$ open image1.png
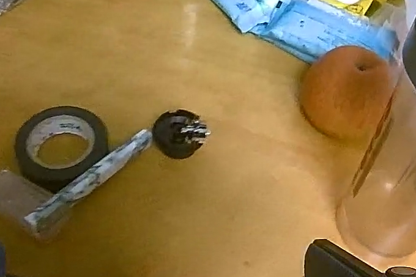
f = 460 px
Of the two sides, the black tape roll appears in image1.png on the left.
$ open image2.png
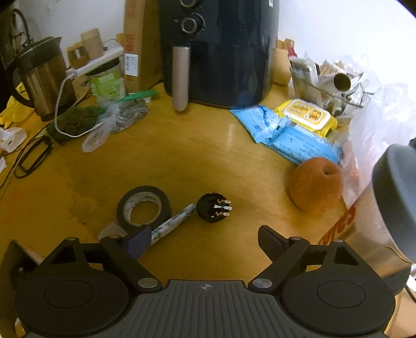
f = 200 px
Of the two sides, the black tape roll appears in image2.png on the left.
